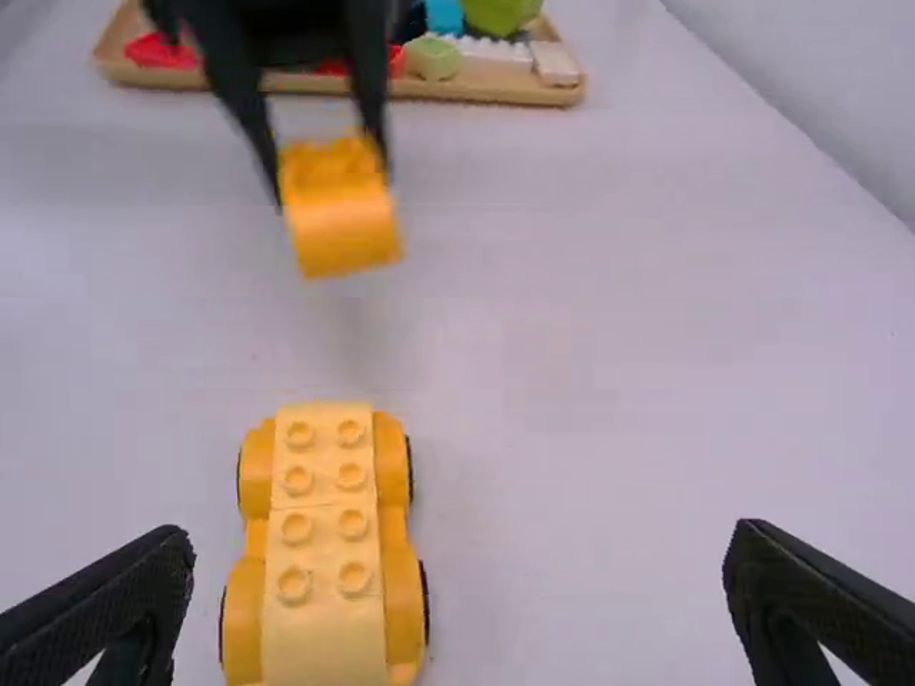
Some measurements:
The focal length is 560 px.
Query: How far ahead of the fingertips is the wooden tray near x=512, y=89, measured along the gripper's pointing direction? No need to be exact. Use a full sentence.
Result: The gripper's remaining advance to be level with the wooden tray is 42 centimetres.
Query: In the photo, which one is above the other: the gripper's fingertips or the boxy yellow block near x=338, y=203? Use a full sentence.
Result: In the photo, the boxy yellow block near x=338, y=203 is above the gripper's fingertips.
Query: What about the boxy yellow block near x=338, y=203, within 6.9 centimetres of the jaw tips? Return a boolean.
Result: false
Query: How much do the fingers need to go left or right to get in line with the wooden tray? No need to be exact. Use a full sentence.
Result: The lateral offset of the wooden tray from the gripper fingertips is 4 centimetres to the right.
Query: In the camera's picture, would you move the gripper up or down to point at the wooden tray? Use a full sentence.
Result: In the wrist camera frame, the gripper points at the wooden tray by going up.
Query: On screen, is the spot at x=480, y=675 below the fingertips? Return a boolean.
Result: True.
